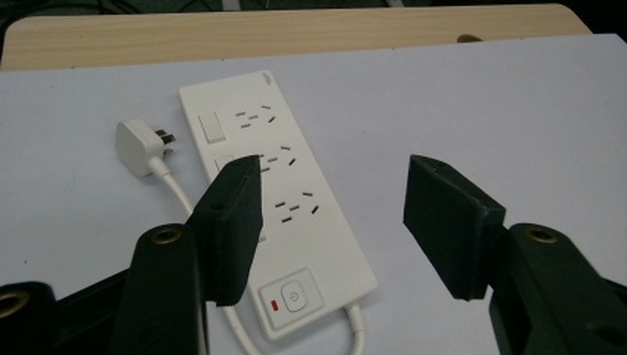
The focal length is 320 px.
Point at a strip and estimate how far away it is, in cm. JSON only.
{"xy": [274, 200], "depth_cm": 24.1}
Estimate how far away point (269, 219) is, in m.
0.234
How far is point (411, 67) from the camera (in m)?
0.371
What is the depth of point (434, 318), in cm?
24.9
